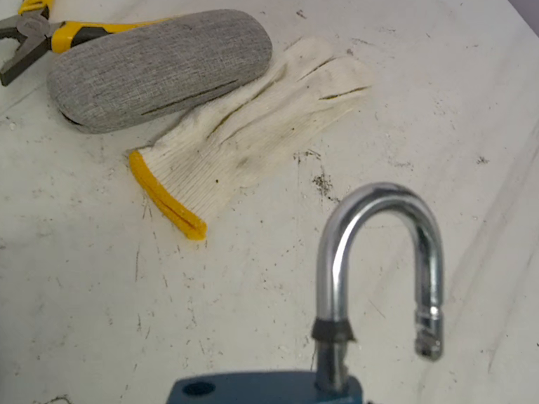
Which object has less sideways clearance from the picture's right border, the white glove or the grey pouch?
a: the grey pouch
b: the white glove
Answer:
b: the white glove
Suppose another picture is butted against this photo's left edge. Is the grey pouch nearer that shared border than the opposite edge?
a: yes
b: no
Answer:
a: yes
